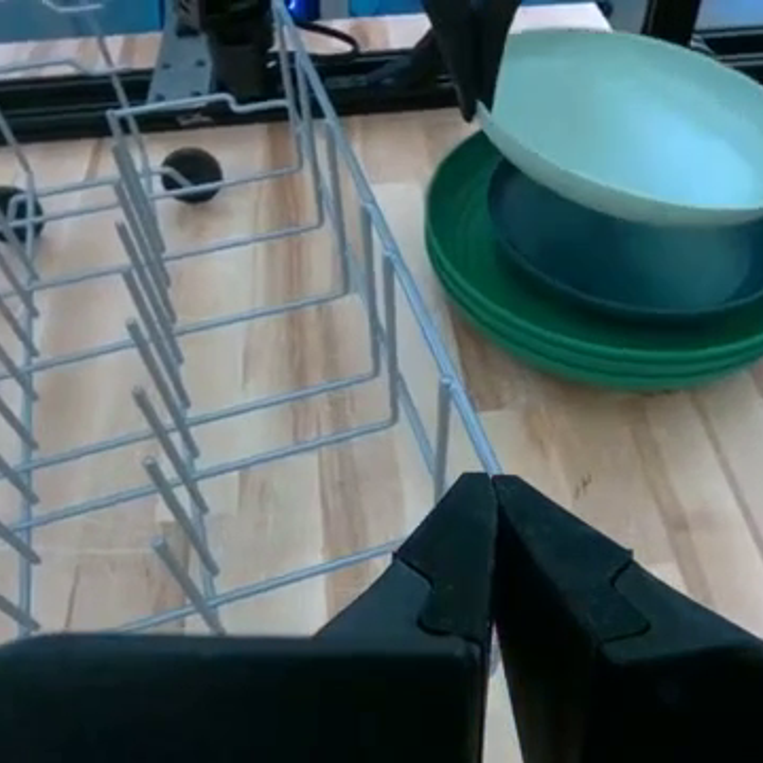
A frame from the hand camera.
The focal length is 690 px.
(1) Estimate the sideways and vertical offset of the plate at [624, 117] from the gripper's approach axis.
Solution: right by 11.0 cm and up by 6.8 cm
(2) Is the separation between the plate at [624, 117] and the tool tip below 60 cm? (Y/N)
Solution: Y
